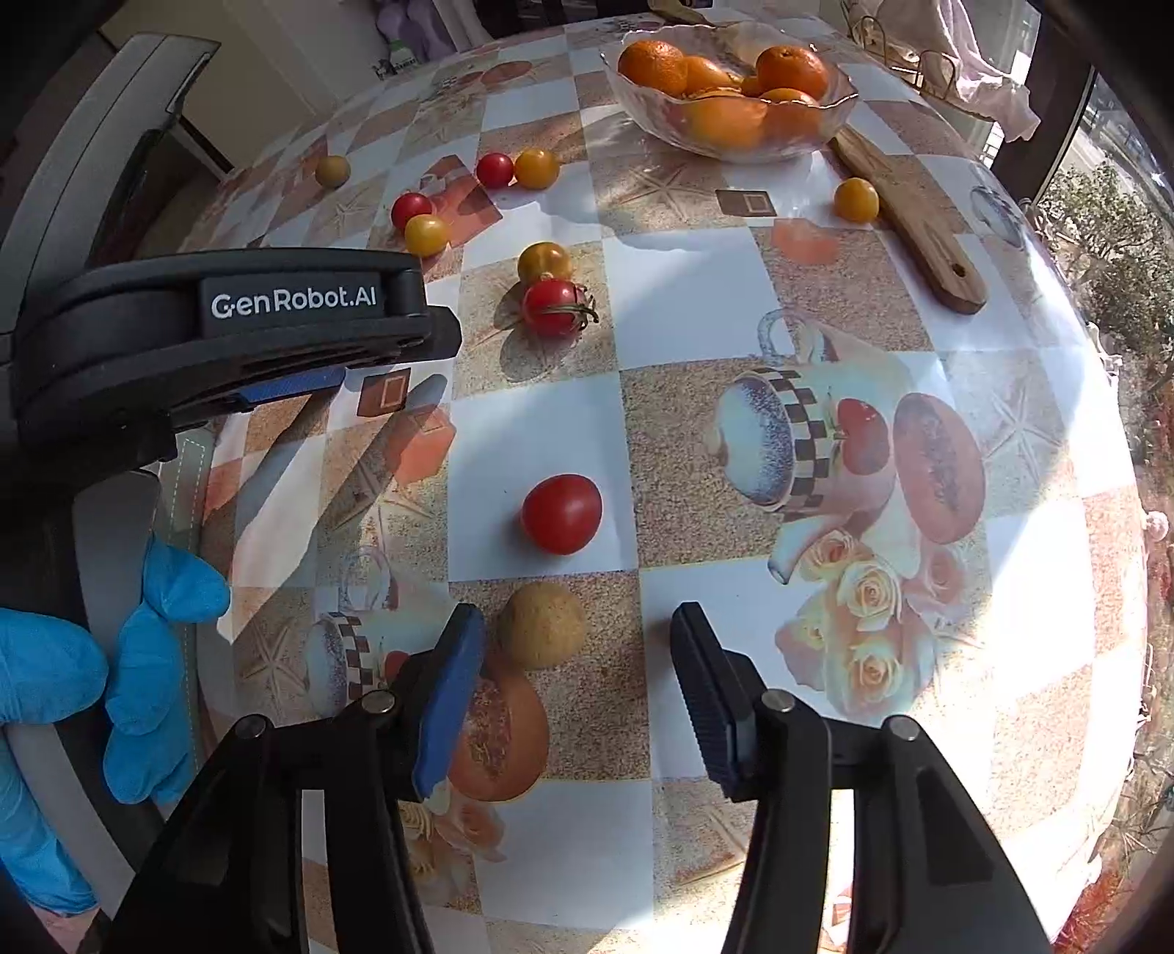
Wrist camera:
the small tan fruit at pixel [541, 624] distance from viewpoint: 115 millimeters
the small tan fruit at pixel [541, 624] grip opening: 25 millimeters
